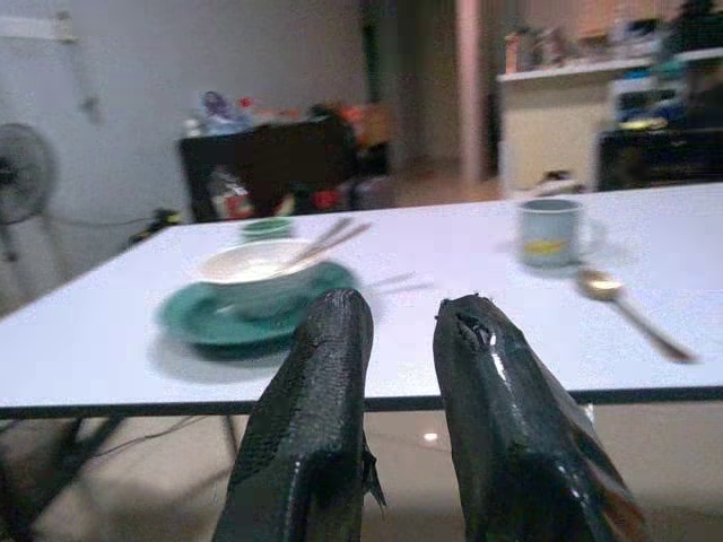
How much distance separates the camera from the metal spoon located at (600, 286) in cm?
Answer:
50 cm
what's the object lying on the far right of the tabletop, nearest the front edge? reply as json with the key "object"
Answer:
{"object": "spoon"}
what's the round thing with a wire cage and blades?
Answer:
it's an electric fan.
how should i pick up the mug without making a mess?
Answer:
grip it by the handle or around its sides and keep it upright in case there's liquid inside.
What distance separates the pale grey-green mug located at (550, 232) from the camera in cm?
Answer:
57 cm
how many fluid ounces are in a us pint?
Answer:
there are 16 us fluid ounces in a us pint.
